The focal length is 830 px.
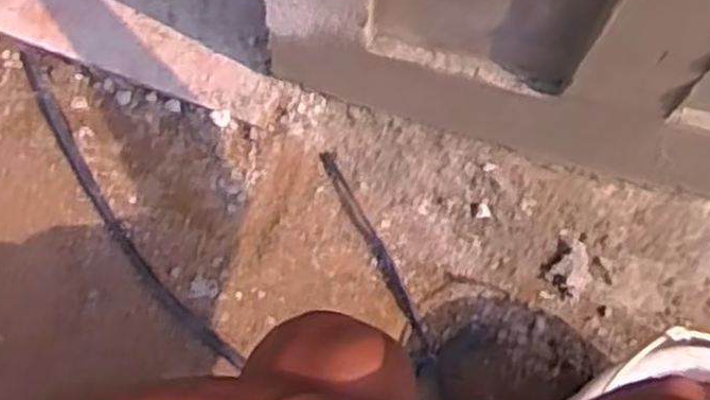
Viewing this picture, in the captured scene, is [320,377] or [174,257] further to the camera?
[174,257]

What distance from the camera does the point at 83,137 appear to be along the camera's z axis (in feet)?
2.75

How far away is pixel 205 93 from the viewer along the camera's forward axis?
83.9 cm

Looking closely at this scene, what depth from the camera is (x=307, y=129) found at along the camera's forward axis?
33.14 inches

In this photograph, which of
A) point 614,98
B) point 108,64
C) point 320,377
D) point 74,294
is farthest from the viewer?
point 108,64

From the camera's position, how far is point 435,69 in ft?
2.40

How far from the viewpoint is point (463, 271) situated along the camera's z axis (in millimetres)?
830

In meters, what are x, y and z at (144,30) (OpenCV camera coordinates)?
(-0.221, -0.178, 0.856)

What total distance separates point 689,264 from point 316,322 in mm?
509

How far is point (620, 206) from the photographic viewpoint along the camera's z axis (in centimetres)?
84.2

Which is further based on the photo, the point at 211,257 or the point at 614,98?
the point at 211,257

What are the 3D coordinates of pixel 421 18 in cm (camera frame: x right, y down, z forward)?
(5.6, -15.3, 69.5)

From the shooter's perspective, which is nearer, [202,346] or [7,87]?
[202,346]

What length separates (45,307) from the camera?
767mm

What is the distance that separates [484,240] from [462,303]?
0.07m

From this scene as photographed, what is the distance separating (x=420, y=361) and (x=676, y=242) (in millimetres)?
286

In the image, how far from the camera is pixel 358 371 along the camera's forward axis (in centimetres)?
44.2

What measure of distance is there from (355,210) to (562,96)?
23.9 centimetres

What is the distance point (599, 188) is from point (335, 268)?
280mm

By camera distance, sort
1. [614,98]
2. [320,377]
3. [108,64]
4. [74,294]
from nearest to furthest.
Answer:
1. [320,377]
2. [614,98]
3. [74,294]
4. [108,64]

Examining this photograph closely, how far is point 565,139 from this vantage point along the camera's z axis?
0.76m

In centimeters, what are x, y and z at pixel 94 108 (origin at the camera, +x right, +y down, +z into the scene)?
(-27.1, -9.5, 85.1)

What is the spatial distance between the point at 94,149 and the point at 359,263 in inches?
11.54
